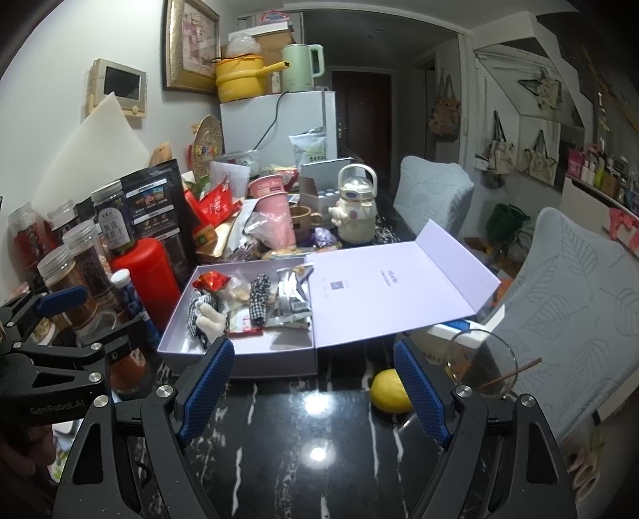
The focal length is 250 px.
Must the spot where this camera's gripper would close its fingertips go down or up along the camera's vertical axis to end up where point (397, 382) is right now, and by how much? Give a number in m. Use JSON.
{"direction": "down", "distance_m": 0.085}

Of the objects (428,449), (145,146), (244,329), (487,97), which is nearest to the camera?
(428,449)

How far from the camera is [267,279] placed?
421mm

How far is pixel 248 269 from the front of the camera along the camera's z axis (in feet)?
1.53

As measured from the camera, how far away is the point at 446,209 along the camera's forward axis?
0.54m

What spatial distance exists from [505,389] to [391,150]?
3953 millimetres

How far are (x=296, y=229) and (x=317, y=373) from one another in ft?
1.27

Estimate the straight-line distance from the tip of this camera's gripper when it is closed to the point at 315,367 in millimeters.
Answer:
198

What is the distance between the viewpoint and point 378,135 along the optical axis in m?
3.32

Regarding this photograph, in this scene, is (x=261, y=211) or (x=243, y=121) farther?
(x=243, y=121)

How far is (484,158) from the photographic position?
1441mm

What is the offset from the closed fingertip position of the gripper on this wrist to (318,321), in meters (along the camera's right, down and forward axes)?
(0.004, 0.028, 0.189)

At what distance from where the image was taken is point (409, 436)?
227 mm

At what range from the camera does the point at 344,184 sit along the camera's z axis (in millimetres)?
559

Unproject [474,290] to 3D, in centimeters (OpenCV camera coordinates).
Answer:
(22.7, 2.5, 29.5)

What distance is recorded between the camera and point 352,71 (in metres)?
2.75

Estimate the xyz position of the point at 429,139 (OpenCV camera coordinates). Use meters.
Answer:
(1.411, -1.638, 2.462)

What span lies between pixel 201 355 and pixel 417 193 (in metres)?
0.78

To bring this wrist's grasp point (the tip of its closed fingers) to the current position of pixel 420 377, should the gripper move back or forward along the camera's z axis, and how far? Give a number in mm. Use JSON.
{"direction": "back", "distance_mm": 43}

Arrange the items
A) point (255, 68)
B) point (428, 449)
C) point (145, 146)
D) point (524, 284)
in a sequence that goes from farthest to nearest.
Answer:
1. point (255, 68)
2. point (145, 146)
3. point (524, 284)
4. point (428, 449)

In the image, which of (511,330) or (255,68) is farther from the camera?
(255,68)

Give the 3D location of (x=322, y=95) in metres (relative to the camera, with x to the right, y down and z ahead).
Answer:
(0.034, -0.749, 0.846)

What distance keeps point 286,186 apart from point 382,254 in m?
0.30

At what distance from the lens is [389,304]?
32.4 cm

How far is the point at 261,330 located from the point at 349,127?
3.81 metres

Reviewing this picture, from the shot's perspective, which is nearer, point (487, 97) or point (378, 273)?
point (378, 273)

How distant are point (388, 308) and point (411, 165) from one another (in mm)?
695
